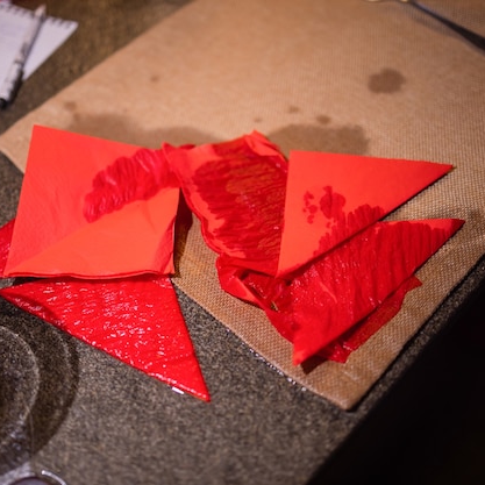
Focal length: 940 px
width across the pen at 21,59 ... 1.0 cm
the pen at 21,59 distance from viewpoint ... 80.7 cm
